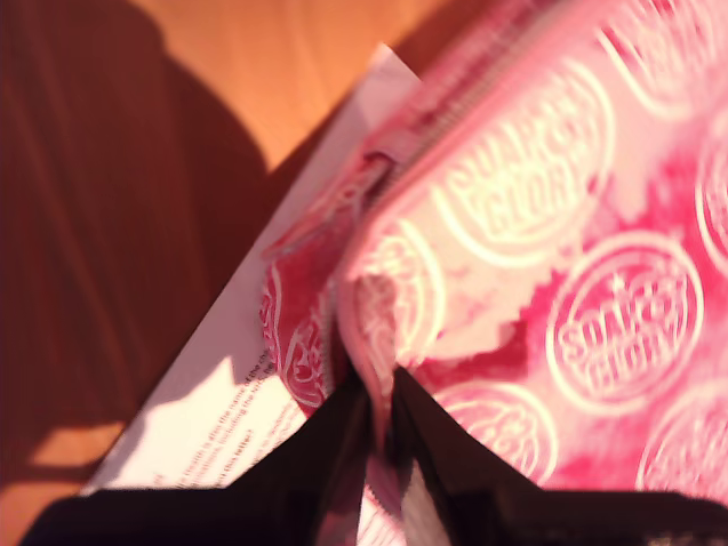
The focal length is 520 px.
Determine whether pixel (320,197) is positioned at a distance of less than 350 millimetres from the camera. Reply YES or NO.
YES

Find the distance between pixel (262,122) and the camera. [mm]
Measured from the camera, pixel (262,122) is 182 millimetres away.

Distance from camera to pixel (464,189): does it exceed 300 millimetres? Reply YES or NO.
NO

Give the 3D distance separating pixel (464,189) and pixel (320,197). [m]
A string stretched from pixel (464,189) to pixel (320,197) would measure 0.08 metres.

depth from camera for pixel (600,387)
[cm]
Pixel (600,387) appears at a camera distance of 14 centimetres.

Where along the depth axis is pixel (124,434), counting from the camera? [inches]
The distance between the lens and pixel (124,434) is 7 inches.

